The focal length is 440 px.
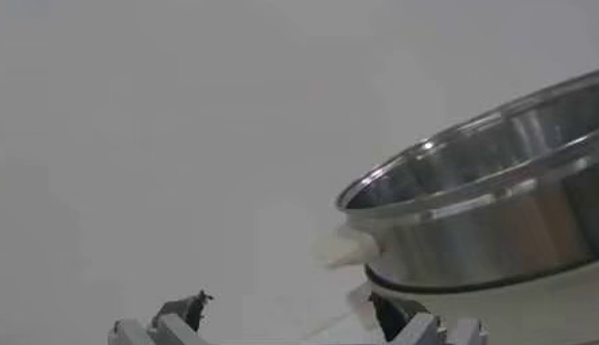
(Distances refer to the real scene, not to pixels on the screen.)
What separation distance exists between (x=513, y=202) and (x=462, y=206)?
2.9 cm

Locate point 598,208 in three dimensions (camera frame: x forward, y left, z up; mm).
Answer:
(271, -175, -21)

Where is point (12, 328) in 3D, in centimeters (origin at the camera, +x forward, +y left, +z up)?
(57.8, 40.3, -21.8)

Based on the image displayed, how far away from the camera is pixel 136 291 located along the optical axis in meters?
0.618

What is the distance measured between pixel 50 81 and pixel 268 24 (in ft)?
1.029

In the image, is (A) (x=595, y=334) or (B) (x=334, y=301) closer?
(A) (x=595, y=334)

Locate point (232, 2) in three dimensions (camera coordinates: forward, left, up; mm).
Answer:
(642, 98, 242)

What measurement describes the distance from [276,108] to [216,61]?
0.110 metres

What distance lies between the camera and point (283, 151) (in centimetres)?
66.7

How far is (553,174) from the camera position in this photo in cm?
27.2

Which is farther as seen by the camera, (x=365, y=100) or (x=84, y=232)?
(x=365, y=100)

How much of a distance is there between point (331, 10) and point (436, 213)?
46.9cm

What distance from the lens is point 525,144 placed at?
1.641 ft

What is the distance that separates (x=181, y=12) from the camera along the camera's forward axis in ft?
2.044

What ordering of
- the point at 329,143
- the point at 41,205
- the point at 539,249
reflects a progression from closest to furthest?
the point at 539,249 < the point at 41,205 < the point at 329,143

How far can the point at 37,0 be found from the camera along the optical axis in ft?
1.880

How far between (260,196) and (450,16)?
41.0 centimetres

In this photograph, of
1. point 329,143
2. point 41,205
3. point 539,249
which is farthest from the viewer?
point 329,143

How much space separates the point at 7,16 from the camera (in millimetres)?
564

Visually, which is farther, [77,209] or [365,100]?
[365,100]

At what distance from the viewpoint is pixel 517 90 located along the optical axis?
0.758 m

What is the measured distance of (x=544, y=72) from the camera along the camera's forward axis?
2.524 ft

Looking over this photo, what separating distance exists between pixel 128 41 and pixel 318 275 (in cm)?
43.9
